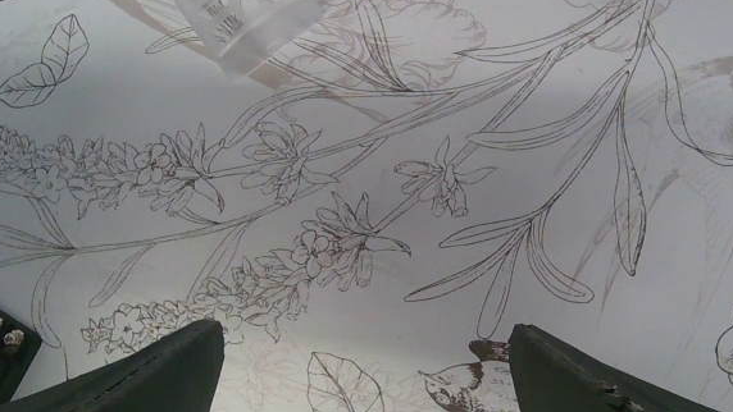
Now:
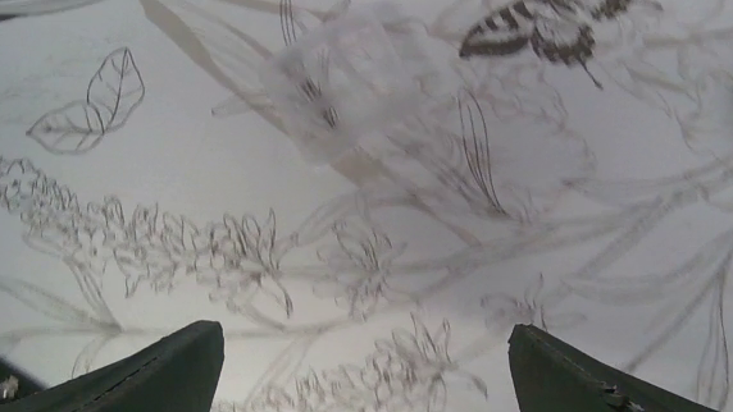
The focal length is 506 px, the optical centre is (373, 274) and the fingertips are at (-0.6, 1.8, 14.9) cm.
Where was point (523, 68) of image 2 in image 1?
out of view
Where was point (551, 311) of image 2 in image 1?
[462, 168]
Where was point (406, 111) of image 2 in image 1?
[311, 20]
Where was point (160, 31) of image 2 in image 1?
out of view
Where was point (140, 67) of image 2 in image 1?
[84, 27]
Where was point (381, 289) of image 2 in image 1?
[302, 174]
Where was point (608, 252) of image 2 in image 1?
[507, 106]
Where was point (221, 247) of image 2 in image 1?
[158, 162]
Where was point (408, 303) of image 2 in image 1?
[328, 183]
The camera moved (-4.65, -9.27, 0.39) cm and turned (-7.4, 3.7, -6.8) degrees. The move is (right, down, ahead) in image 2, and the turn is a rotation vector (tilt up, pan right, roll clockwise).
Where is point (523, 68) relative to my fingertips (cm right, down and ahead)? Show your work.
Same point in image 1: out of view, so can't triangulate
Depth: about 23.2 cm
Right of the camera = (x - centre x) * depth / focal length = (523 - 373) * 23.2 / 506 = 6.9 cm
Down from the camera = (y - centre y) * depth / focal length = (68 - 274) * 23.2 / 506 = -9.4 cm
Offset = (right, down, depth) - fingertips = (6.9, -9.4, 23.2) - (-0.6, 1.8, 14.9) = (7.5, -11.2, 8.3) cm
Between the fingers? no
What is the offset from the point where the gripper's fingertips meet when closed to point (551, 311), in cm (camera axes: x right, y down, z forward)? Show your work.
Same point in image 1: (462, 168)
Lens distortion: small
Corrected for the turn = (462, 168) rotated by (7.4, -3.7, 6.8) degrees = (447, 109)
Parallax in y = 109 - 311 = -202 px
Pixels from centre = 109 - 274 = -165 px
Depth = (focal length * move down - pixels from centre * move ahead) / parallax = (506 * (-9.27) - (-165) * 0.39) / (-202) = (-4690.62 - (-64.35)) / (-202) = -4626.27 / (-202) = 22.9 cm
Right of the camera = (x - centre x) * depth / focal length = (551 - 373) * 22.9 / 506 = 8.1 cm
Down from the camera = (y - centre y) * depth / focal length = (311 - 274) * 22.9 / 506 = 1.7 cm
Offset = (right, down, depth) - fingertips = (8.1, 1.7, 22.9) - (-0.6, 1.8, 14.9) = (8.7, -0.1, 8.0) cm
Between the fingers? no
